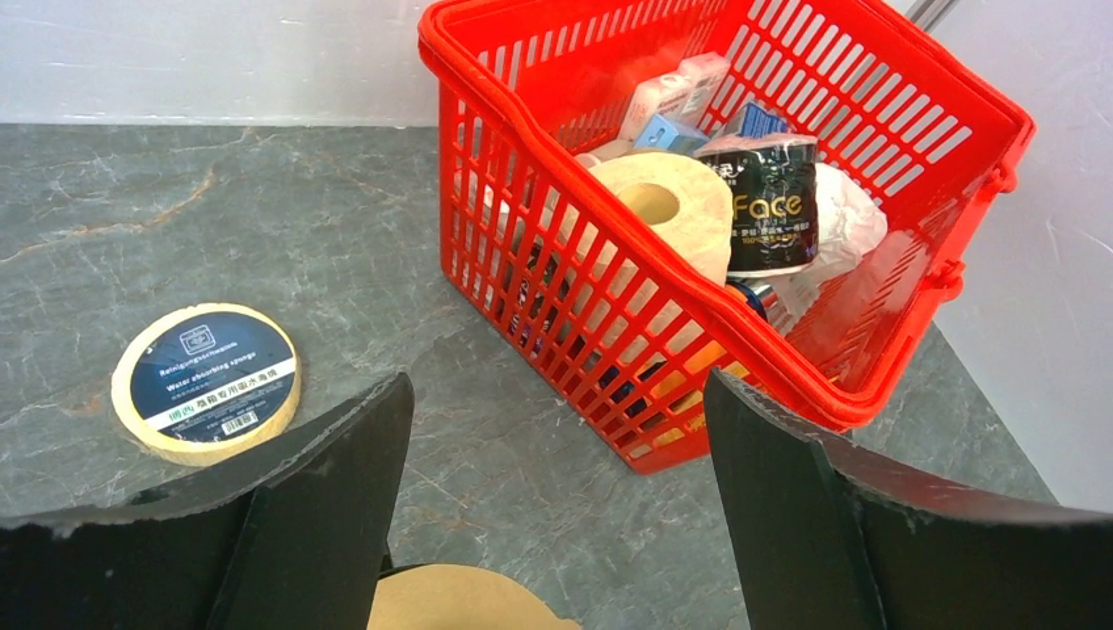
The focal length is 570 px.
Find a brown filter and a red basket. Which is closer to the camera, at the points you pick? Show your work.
Brown filter: at (452, 603), depth ~ 21.2 cm
Red basket: at (840, 395), depth ~ 25.5 cm
Comparison: 21.2 < 25.5
Closer: brown filter
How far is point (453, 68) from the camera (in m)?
0.302
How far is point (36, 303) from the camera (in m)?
0.398
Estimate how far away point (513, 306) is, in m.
0.439
